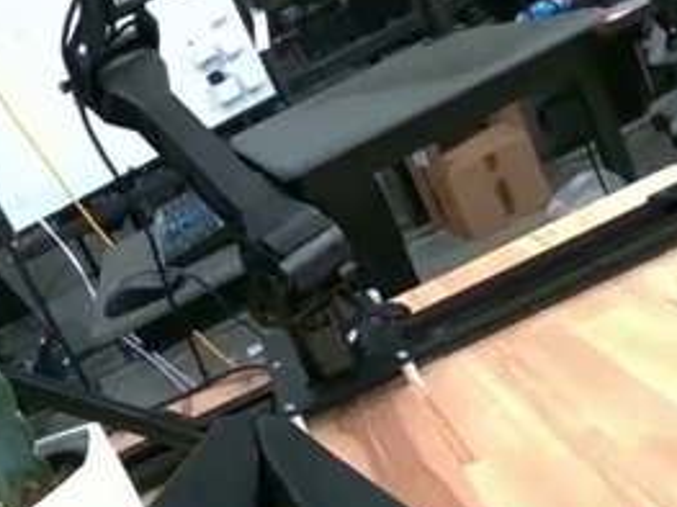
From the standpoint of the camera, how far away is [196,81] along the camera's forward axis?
3.370m

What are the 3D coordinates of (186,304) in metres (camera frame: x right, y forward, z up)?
(-0.207, 1.111, -0.070)

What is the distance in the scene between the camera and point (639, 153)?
380.8cm

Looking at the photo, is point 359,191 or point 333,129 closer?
point 359,191

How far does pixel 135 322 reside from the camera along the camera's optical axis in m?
1.112

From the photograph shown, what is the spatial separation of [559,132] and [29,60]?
7.302ft

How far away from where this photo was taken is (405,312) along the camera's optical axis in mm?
847

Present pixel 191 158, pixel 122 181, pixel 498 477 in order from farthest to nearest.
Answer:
pixel 122 181 > pixel 191 158 > pixel 498 477

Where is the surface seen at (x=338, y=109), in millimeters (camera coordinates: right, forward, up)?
(-7, 1461, 244)

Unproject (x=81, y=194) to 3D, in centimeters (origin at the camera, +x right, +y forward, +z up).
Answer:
(-109.3, 343.0, 25.5)

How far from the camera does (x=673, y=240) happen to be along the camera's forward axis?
2.596 feet

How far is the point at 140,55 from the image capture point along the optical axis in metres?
0.768

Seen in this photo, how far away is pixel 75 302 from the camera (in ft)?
11.303

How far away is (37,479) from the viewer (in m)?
0.510

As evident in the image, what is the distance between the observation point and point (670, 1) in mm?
2535

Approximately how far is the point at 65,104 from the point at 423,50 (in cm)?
216.2

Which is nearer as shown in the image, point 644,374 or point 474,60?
point 644,374

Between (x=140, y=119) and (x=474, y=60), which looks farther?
(x=474, y=60)

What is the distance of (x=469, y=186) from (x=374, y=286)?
249.1 centimetres

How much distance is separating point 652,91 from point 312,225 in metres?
3.480

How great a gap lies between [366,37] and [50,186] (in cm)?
143.1

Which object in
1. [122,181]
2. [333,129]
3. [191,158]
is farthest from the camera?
[122,181]

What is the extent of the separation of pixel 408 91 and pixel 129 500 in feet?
3.028
